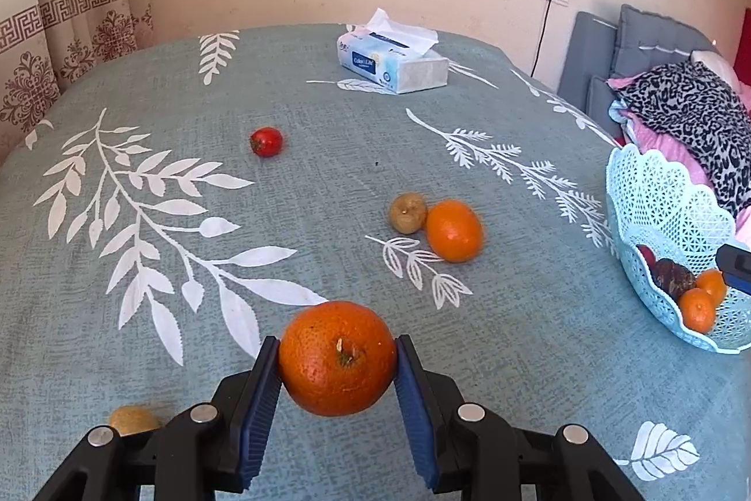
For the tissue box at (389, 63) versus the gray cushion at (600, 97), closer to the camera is the tissue box.
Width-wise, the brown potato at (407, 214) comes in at 1.0 in.
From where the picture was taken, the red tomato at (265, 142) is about 11.1 in away.
